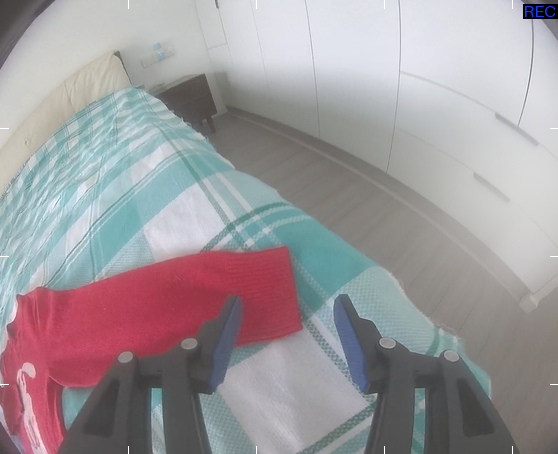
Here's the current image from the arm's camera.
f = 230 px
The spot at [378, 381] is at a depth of 6 centimetres.
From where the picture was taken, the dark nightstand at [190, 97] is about 119 centimetres away.
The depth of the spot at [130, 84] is 101 centimetres.
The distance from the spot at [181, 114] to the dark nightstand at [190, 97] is 13 centimetres.
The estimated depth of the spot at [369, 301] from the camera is 14 centimetres.
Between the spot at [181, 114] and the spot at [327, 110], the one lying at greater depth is the spot at [181, 114].
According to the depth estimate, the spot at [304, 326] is 14 centimetres from the camera.
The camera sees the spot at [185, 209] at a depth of 21 centimetres.
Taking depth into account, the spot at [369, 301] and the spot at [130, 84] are 168 centimetres apart.
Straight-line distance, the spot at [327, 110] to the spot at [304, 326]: 92 centimetres.
